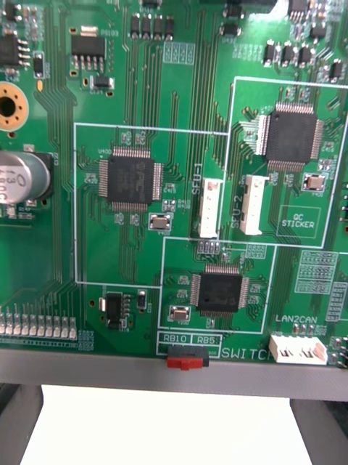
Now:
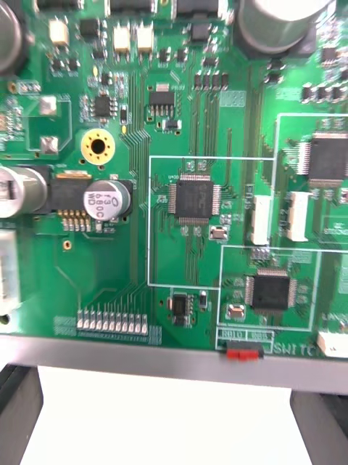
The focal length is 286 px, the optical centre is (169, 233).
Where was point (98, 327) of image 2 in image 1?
[16, 332]
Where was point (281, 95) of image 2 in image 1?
[239, 53]
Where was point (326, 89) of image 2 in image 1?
[293, 49]
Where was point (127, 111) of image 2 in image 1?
[44, 60]
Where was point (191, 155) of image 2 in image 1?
[126, 124]
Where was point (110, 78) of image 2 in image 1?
[18, 11]
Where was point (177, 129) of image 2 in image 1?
[109, 89]
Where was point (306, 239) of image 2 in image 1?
[261, 232]
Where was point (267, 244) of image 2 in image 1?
[216, 236]
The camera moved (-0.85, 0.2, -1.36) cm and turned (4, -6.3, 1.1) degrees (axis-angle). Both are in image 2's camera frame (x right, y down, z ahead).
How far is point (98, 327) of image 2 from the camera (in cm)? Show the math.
In image 1: (16, 332)
Lens distortion: small
Without the rotation = (16, 332) rotated by (-4, 6.3, -1.1) degrees = (53, 352)
Disparity in x = 53 - 98 = -45 px
Pixels from centre = 53 - 169 = -116 px
Depth = (focal length · move right - pixels from centre · move ahead) / disparity = (286 · (-0.85) - (-116) · (-1.36)) / (-45) = (-243.1 - 157.76) / (-45) = -400.86 / (-45) = 8.9 cm
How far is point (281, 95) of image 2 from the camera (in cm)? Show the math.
In image 1: (239, 53)
Lens distortion: small
Without the rotation = (239, 53) rotated by (-4, 6.3, -1.1) degrees = (266, 73)
Disparity in y = 73 - 95 = -22 px
Pixels from centre = 73 - 233 = -160 px
Depth = (focal length · move down - pixels from centre · move ahead) / disparity = (286 · 0.2 - (-160) · (-1.36)) / (-22) = (57.2 - 217.6) / (-22) = -160.4 / (-22) = 7.3 cm
